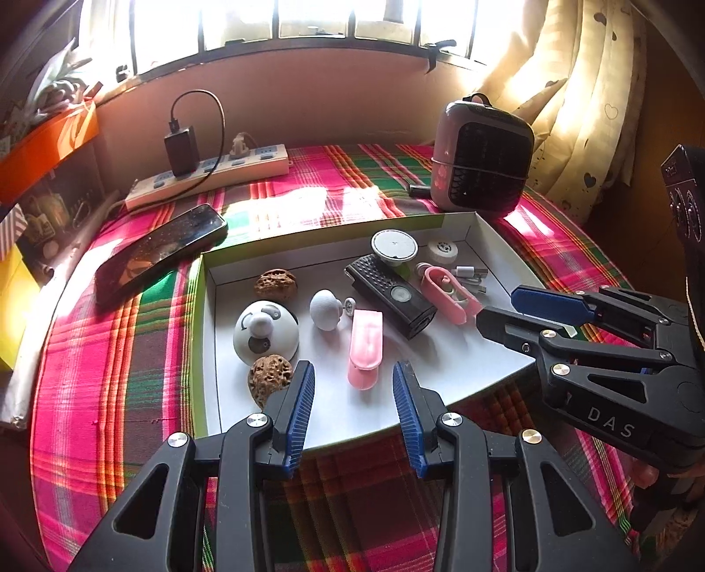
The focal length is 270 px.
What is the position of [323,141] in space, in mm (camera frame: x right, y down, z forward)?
(-57, -309, 467)

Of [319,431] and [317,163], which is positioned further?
[317,163]

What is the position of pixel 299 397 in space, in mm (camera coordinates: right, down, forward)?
(-19, 36, 93)

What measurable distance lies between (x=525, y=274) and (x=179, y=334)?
271 mm

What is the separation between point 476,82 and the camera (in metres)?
0.383

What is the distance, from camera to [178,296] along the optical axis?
0.631ft

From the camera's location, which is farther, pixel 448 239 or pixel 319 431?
pixel 448 239

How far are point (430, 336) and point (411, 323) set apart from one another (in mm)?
29

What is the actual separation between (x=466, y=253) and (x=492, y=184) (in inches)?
3.66

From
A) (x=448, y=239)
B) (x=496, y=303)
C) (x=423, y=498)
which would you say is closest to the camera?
(x=423, y=498)

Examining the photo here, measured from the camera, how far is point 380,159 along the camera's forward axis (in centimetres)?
39.7

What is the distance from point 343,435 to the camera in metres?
0.135

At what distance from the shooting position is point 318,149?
1.367 feet

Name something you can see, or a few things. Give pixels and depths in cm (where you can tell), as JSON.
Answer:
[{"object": "walnut", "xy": [270, 377], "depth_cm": 12.5}, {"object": "panda-faced dome", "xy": [264, 331], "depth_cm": 15.1}, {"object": "pink clip", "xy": [365, 347], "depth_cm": 14.4}, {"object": "phone", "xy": [158, 251], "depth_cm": 21.3}, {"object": "white tray", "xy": [440, 387]}]

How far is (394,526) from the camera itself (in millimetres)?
103

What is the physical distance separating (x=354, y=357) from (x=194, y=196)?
0.322 meters

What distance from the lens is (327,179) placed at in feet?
1.091

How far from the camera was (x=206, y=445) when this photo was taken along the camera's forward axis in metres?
0.069
